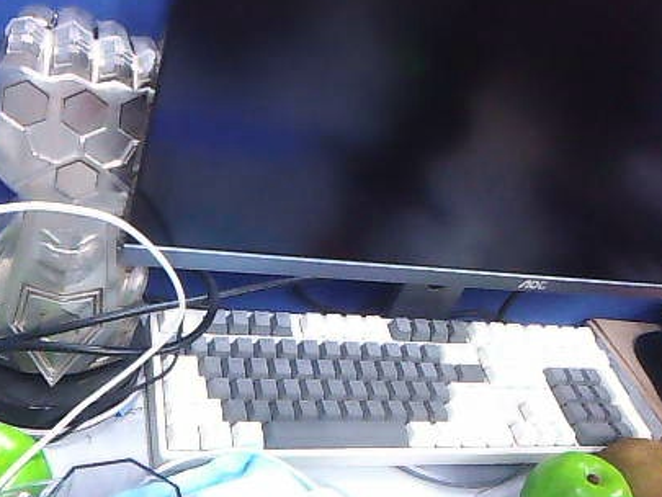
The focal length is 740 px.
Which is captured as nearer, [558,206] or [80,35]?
[80,35]

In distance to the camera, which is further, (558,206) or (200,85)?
(558,206)

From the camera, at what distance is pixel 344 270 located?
0.518m

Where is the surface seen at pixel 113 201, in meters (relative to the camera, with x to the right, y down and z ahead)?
(-0.144, -0.031, 0.483)

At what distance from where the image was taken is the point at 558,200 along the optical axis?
1.733 feet

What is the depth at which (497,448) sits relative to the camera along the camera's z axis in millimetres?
621

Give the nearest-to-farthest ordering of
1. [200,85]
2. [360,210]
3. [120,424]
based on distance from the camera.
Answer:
[200,85] → [360,210] → [120,424]

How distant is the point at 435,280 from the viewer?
54.8 centimetres

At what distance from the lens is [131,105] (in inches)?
17.92

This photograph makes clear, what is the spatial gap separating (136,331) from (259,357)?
100 millimetres

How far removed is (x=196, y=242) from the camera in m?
0.471

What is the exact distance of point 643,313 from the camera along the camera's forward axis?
84.1cm

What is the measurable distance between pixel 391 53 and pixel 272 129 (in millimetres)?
81

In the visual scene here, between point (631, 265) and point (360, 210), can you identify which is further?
point (631, 265)

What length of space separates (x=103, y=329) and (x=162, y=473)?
0.110 metres

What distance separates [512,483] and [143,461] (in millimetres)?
306

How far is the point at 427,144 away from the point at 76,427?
12.65 inches

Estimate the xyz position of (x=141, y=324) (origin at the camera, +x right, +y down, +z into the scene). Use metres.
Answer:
(-0.153, 0.062, 0.594)

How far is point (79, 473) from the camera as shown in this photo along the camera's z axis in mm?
521

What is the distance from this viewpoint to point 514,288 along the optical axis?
1.897ft

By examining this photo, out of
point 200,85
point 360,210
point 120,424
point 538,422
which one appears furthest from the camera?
point 538,422

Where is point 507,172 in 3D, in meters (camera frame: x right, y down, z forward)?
(0.117, -0.051, 0.500)

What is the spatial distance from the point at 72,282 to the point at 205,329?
0.350 ft
